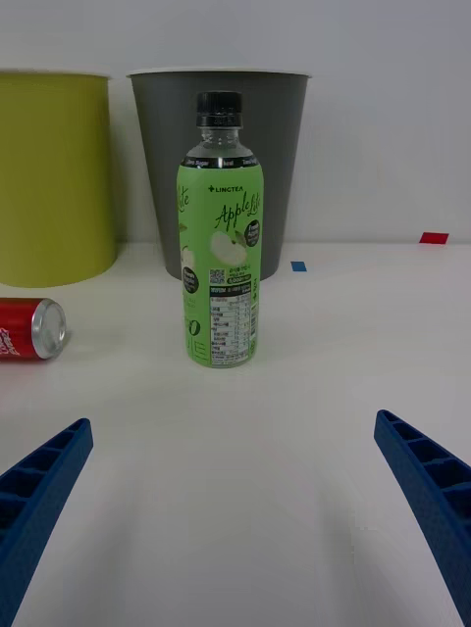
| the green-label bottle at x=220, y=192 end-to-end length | 20.7 centimetres |
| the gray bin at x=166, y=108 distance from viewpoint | 37.9 centimetres |
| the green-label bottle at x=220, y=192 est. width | 6.1 centimetres |
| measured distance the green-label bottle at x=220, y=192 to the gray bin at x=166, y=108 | 18.1 centimetres |
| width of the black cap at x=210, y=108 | 2.9 centimetres |
